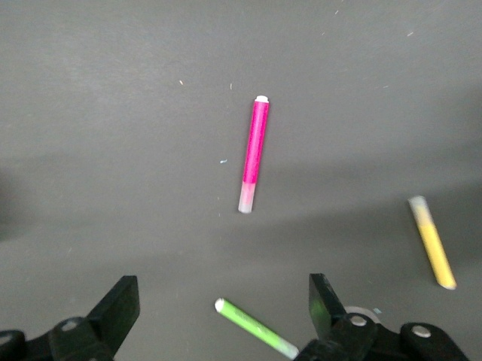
end effector approach offset of the pink marker at [261, 104]: 169 mm.
horizontal and vertical end effector correction for the pink marker at [261, 104]: Right: 30 mm / up: 135 mm.
